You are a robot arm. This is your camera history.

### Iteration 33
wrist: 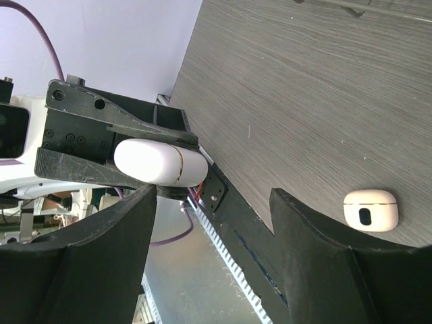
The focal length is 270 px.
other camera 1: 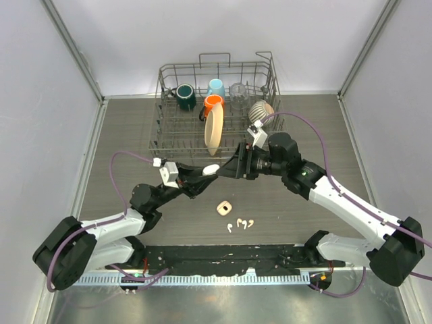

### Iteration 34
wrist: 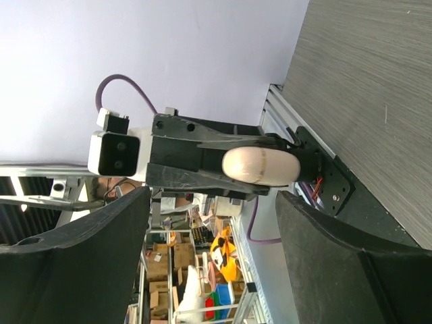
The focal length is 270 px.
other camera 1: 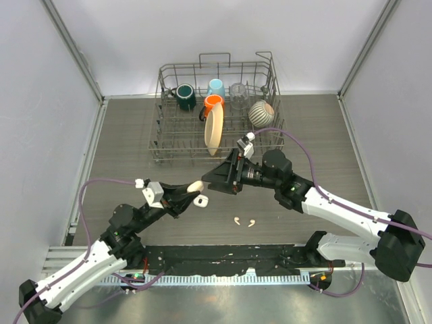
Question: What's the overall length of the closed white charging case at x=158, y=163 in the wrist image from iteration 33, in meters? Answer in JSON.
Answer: {"value_m": 0.055}

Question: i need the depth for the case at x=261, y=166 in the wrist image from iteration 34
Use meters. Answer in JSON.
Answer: {"value_m": 0.155}

